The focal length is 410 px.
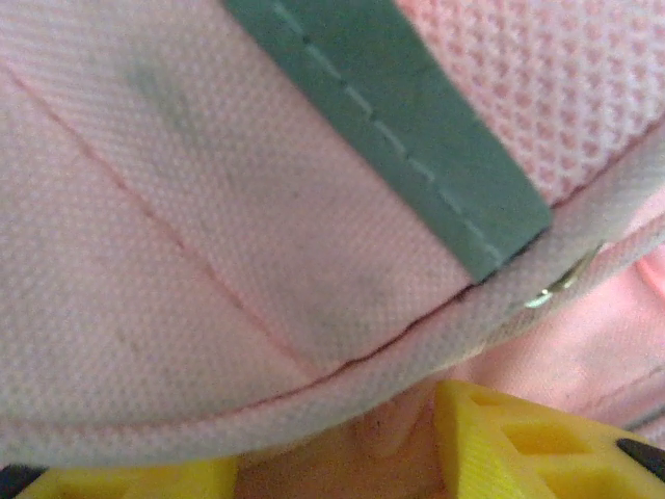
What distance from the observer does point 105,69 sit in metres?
0.05

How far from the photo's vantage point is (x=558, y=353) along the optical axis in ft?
0.35

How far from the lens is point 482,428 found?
0.225 ft

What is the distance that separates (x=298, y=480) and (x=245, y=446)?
3.7cm

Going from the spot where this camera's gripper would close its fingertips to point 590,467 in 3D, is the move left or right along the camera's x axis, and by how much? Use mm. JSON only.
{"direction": "right", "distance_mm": 36}

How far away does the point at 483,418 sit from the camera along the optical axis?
7.1cm

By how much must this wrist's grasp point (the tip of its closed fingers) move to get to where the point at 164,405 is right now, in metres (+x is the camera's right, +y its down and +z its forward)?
(-0.026, -0.012, -0.035)

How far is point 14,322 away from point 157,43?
43 mm

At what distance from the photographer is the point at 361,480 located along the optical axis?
0.09m

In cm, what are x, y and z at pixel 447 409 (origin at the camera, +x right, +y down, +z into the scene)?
(2.3, 3.2, 8.2)

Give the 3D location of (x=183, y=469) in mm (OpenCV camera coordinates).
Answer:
(-23, 33, 61)

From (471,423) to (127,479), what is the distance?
56mm

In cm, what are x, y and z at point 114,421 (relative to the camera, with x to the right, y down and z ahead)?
(-3.2, 2.5, 5.8)

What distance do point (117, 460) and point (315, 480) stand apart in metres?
0.05

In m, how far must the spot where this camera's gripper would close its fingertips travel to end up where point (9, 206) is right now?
0.07

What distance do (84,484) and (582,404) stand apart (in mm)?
109

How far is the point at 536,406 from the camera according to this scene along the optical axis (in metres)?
0.07

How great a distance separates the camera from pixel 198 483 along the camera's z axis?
65mm

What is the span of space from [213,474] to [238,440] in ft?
0.06

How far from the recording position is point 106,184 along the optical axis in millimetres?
57

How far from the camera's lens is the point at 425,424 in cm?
9.6
